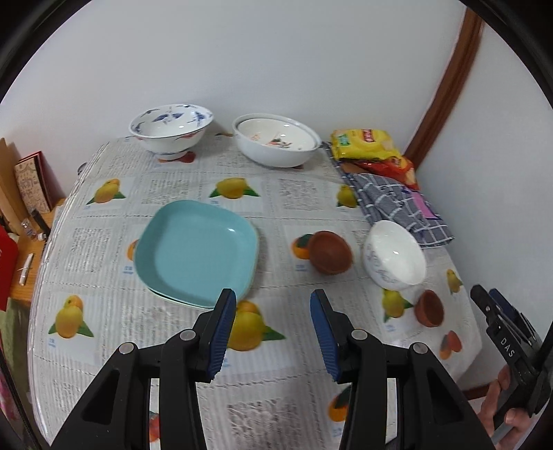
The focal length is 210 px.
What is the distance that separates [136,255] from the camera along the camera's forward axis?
0.204m

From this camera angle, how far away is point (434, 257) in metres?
0.402

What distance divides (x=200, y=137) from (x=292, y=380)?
44.0 cm

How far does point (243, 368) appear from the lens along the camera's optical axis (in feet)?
0.679

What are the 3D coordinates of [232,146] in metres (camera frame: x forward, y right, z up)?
(0.460, -0.095, 0.221)

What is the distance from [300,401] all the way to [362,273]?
21.9cm

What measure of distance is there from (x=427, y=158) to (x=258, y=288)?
2.446 ft

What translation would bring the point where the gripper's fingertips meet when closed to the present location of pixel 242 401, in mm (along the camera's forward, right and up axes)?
(53, -33, -140)

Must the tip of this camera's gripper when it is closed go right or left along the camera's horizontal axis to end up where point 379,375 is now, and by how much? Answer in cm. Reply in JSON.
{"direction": "right", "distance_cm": 3.6}

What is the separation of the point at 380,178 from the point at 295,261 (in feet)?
1.047

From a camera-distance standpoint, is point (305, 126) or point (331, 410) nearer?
point (331, 410)

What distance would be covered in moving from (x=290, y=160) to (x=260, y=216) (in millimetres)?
139

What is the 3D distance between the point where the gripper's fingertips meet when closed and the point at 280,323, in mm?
138

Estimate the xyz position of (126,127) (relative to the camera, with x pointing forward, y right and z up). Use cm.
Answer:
(39.7, -38.0, 29.6)

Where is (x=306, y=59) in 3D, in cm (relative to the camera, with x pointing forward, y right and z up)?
(36.8, 8.1, 43.8)

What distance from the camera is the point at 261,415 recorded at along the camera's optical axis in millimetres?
176

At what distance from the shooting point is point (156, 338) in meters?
0.202

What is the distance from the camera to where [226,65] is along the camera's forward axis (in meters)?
0.356

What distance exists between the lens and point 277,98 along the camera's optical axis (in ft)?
1.480

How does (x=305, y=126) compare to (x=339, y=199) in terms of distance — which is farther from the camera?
(x=305, y=126)

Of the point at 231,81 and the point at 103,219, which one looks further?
the point at 231,81

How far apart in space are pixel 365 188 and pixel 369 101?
31.6cm

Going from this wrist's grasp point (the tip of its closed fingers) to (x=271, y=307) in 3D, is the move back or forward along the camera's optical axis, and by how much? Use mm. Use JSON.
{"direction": "forward", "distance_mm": 131}

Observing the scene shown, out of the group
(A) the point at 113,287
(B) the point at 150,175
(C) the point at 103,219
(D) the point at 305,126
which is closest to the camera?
(A) the point at 113,287

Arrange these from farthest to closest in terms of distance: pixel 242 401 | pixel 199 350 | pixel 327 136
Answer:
pixel 327 136 → pixel 242 401 → pixel 199 350

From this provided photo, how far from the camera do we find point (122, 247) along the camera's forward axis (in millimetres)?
254

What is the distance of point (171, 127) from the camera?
0.412m
